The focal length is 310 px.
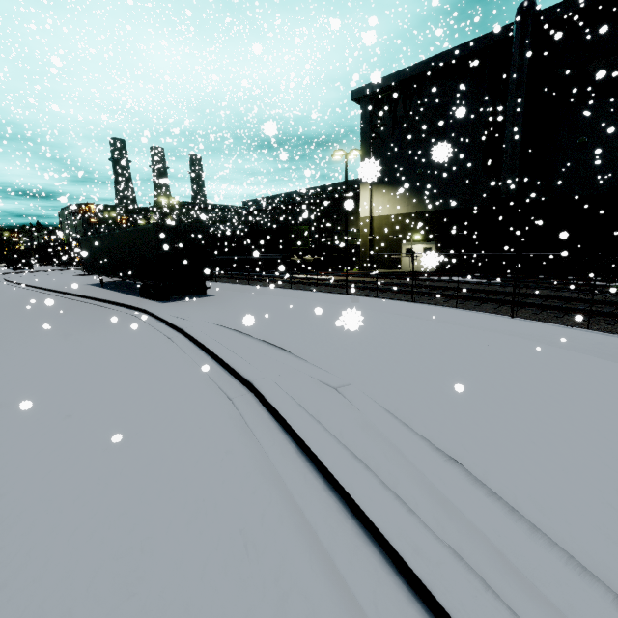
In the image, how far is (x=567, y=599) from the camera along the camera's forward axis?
2.04 meters

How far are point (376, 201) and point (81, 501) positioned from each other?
95.5 feet

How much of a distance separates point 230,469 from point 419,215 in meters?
26.4

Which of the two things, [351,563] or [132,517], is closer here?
[351,563]

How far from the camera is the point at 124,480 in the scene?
366 cm

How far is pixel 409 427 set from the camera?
13.3ft

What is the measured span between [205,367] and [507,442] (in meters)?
4.84

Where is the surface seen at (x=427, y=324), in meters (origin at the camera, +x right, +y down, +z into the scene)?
(3.49, 0.47, 9.11)

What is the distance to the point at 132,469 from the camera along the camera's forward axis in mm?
3852

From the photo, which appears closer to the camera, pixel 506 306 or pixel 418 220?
pixel 506 306

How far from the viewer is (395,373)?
5.78 m

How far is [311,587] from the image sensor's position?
244 centimetres

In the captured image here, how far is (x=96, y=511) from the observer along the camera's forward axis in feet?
10.6

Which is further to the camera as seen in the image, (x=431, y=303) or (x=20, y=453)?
(x=431, y=303)

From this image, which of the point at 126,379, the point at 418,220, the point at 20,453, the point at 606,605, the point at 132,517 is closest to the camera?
the point at 606,605

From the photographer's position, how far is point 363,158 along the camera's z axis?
91.8 ft

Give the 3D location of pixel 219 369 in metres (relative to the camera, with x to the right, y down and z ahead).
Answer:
(-1.97, 1.33, 6.81)

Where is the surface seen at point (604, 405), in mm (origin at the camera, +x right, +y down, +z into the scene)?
(4262, 1383, 4449)

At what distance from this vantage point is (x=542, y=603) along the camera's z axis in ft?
6.76

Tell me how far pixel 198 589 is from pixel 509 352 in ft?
22.2

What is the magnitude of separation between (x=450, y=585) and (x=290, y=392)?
3.34m

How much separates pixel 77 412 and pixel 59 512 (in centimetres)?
246

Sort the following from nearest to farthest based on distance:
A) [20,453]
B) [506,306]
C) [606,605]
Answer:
1. [606,605]
2. [20,453]
3. [506,306]
